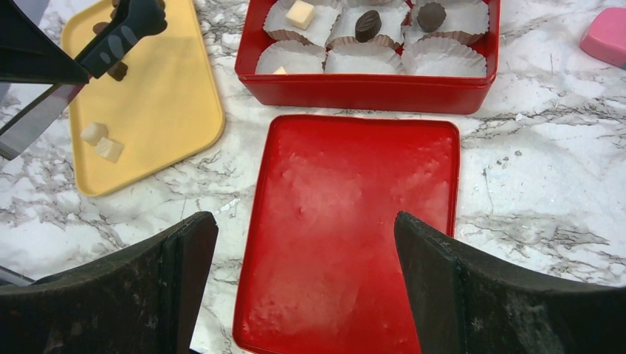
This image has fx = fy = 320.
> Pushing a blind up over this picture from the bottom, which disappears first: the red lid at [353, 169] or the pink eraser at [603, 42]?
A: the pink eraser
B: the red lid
B
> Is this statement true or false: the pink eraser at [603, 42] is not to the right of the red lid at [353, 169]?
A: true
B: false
B
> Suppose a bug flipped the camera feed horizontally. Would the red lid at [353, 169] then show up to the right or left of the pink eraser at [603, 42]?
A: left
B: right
B
